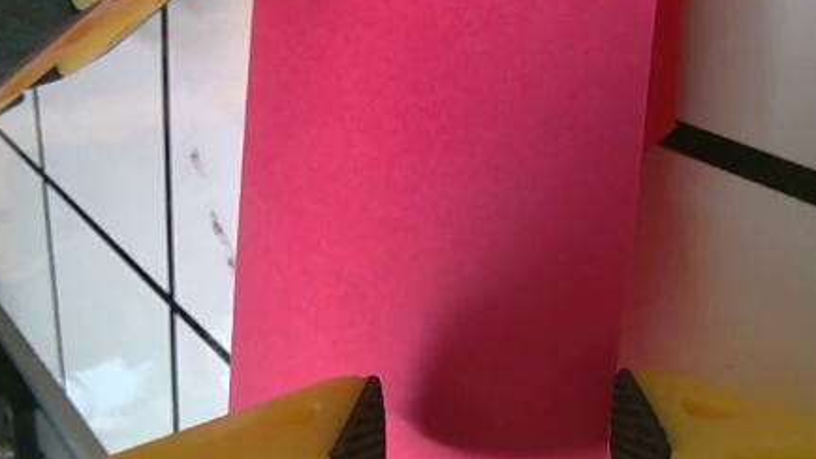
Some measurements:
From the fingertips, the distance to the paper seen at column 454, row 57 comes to 0.050 m.
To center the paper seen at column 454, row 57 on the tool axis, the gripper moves 0.006 m to the left and 0.034 m up.
